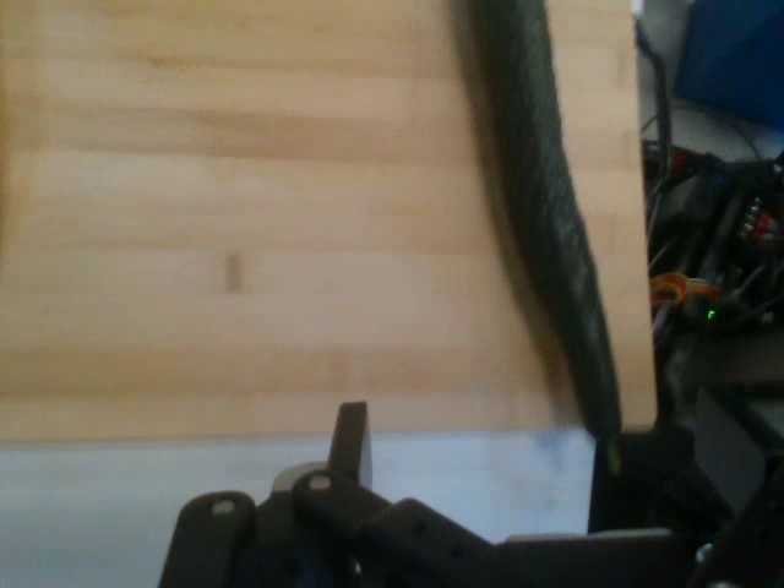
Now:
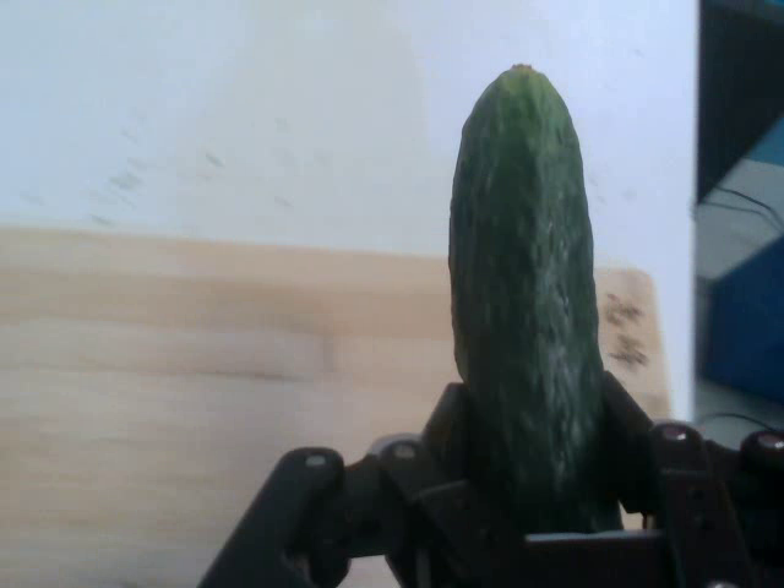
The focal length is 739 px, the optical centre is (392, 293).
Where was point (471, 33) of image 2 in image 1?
out of view
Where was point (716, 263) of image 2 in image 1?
out of view
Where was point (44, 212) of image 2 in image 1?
out of view
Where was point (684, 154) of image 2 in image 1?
out of view
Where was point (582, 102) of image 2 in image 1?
out of view
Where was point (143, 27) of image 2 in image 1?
out of view
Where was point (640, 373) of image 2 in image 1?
out of view
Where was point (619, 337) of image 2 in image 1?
out of view
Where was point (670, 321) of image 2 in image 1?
out of view
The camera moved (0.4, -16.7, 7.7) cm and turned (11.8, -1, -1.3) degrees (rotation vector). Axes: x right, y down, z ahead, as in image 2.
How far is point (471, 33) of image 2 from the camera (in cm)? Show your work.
Match in image 1: out of view, so can't triangulate
Depth ≈ 45.5 cm
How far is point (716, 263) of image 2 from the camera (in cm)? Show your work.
Match in image 1: out of view, so can't triangulate
Depth ≈ 109.0 cm
